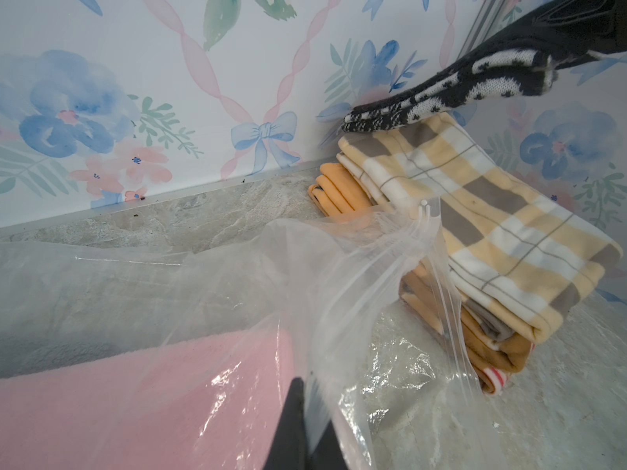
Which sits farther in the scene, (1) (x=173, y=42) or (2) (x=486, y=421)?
(1) (x=173, y=42)

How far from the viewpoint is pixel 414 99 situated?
15.98 inches

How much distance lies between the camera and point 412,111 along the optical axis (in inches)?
16.21

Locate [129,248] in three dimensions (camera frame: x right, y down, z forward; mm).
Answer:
(-289, 20, 405)

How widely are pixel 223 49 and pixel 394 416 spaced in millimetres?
543

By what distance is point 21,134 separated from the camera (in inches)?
13.85

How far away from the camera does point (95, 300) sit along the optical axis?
34.8 centimetres

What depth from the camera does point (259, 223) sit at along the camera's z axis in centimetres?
47.9

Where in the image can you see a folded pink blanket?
(98,406)

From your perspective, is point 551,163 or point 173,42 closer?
point 173,42

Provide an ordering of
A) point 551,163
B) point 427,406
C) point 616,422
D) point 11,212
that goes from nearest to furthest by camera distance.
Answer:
point 427,406, point 616,422, point 11,212, point 551,163

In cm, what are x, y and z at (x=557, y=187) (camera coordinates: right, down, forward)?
(52.6, -9.6, 58.5)

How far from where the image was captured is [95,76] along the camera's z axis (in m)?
0.354

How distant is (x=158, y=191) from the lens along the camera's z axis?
49.8 centimetres

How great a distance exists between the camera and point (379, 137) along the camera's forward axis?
21.23 inches

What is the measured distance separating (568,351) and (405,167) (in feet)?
1.264

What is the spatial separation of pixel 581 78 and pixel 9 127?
0.936 metres

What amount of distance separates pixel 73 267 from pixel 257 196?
0.305 metres
